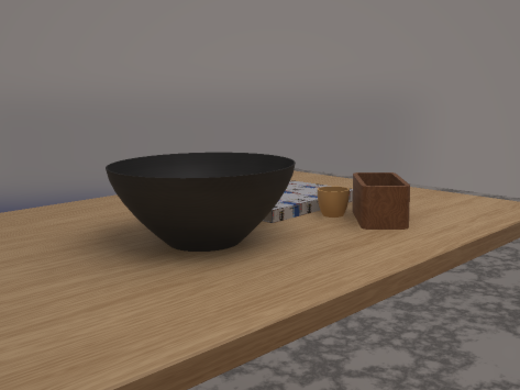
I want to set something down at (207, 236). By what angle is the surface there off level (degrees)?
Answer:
47
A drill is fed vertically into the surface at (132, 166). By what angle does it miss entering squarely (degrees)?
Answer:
75
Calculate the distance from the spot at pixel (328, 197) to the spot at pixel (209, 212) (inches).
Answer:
11.6
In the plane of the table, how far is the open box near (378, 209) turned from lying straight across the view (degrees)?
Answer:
87
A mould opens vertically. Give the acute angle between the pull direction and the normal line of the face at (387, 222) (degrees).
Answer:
90
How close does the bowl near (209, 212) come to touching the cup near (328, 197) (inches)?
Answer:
4.4
